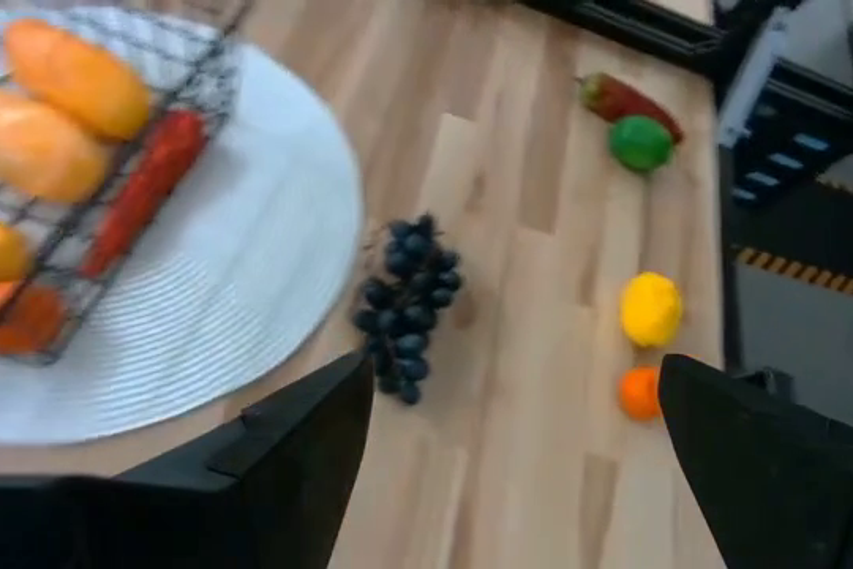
Operator: For someone facing the lens head-on, which arm, right or left, could reach the lemon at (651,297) without crossing their body?
Robot: left
Operator: To approach the mango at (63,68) from the side facing the lemon, do I come in from the left or right, in the camera view?
Robot: right
Operator: If someone named the wrong side of the orange at (640,381) for the mango from the camera's view, which side would a correction say: left or right?
Robot: left
Operator: If the hand sits mid-frame, which side of it, right or left, has less room to spare because of the orange at (640,381)?
Robot: right
